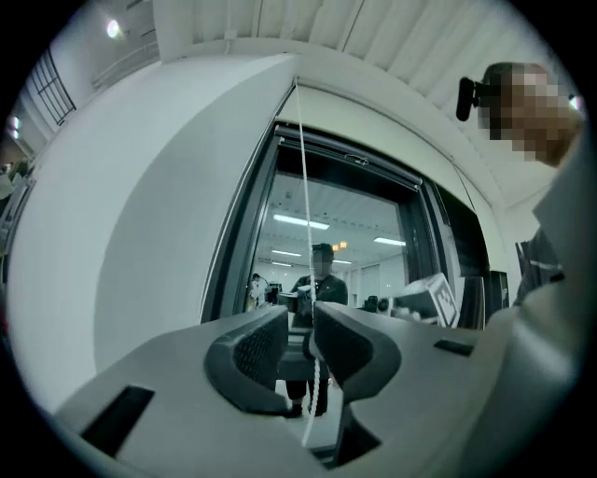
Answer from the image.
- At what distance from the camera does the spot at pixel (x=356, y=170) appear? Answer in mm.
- 580 millimeters
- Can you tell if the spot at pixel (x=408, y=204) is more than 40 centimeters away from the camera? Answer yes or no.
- yes
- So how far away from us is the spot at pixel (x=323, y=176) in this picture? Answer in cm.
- 63.8 centimeters
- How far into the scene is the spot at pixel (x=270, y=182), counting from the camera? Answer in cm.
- 49.0 centimeters
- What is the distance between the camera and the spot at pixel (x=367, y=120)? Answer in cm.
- 62.6 centimeters
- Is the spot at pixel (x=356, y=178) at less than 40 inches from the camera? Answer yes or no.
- yes
